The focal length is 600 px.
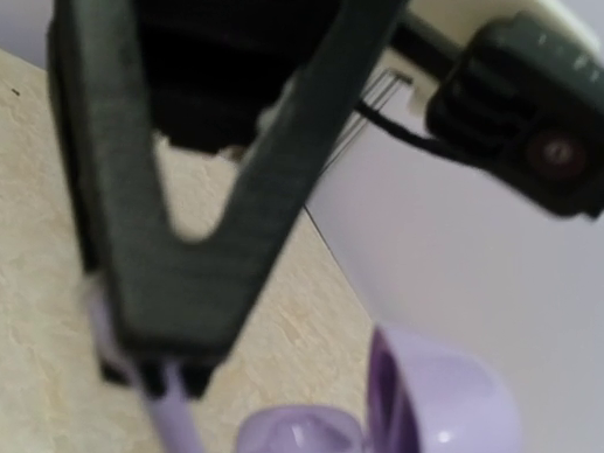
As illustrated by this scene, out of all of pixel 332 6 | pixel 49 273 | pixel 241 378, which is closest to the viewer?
pixel 332 6

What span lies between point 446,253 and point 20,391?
58.0 cm

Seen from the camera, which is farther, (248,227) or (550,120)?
(550,120)

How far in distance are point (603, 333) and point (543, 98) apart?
57.0cm

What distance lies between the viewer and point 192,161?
0.759m

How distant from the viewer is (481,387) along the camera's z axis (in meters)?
0.074

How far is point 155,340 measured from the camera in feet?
0.241

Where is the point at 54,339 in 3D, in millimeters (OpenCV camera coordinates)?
(-163, 75, 372)

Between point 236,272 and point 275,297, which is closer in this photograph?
point 236,272

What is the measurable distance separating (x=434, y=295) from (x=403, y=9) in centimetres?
69.8

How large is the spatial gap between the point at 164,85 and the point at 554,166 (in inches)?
3.70

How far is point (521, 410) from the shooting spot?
2.100 ft

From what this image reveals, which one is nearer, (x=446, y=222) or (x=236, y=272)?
(x=236, y=272)

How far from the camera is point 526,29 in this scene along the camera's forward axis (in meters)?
0.130

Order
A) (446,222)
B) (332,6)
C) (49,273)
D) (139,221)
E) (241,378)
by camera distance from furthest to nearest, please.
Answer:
1. (446,222)
2. (241,378)
3. (49,273)
4. (332,6)
5. (139,221)

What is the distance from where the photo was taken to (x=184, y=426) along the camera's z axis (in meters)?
0.078

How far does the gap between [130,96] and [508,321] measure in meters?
0.676

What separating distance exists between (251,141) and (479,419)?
7.8cm

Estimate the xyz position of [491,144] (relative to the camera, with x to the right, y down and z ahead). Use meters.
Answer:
(0.046, -0.020, 0.142)

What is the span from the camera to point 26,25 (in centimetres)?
65.3

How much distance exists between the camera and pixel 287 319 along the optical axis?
619 millimetres

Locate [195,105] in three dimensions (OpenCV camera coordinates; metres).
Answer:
(-0.021, -0.024, 0.116)

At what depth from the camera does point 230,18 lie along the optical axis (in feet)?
0.332
